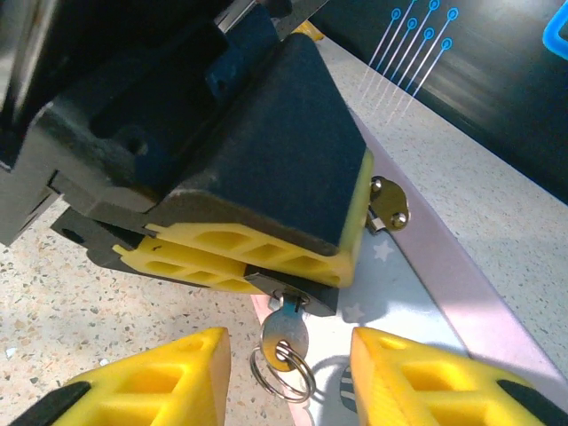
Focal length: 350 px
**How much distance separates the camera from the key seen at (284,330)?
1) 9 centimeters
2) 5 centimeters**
1)

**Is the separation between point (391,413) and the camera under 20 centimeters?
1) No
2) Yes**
2)

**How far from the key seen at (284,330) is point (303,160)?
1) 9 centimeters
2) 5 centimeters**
2)

